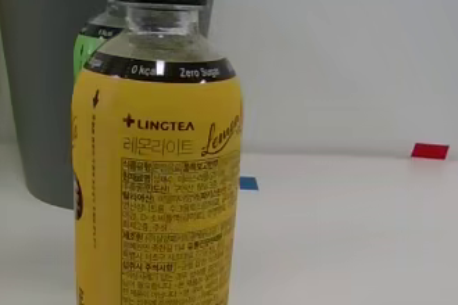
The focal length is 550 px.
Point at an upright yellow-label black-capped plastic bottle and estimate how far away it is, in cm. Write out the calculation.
Position in the image: (153, 211)
Opposite edges: (75, 201), (236, 201)
Size in pixels = 236 − 75 = 161 px
Real size ≈ 5.9 cm
Distance = focal length × real size ÷ size in pixels = 550 × 5.9 ÷ 161 = 20.2 cm
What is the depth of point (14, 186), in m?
0.512
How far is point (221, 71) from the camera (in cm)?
18.4
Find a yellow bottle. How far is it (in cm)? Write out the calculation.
Position in the image: (156, 254)
Opposite edges: (75, 201), (236, 201)
Size in pixels = 236 − 75 = 161 px
Real size ≈ 5.9 cm
Distance = focal length × real size ÷ size in pixels = 550 × 5.9 ÷ 161 = 20.2 cm
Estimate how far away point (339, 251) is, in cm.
43.1
